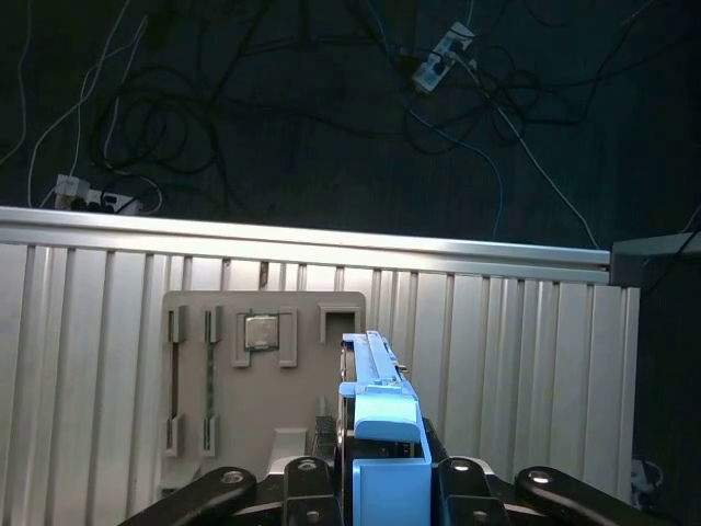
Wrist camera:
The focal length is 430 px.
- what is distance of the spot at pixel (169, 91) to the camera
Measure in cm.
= 128.2
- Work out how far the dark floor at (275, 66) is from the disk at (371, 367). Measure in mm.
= 1325
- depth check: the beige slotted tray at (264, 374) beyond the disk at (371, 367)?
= Yep.
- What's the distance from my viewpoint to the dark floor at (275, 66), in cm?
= 129.5
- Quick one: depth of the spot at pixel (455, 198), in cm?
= 133.2
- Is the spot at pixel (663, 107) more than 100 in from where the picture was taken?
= Nope.
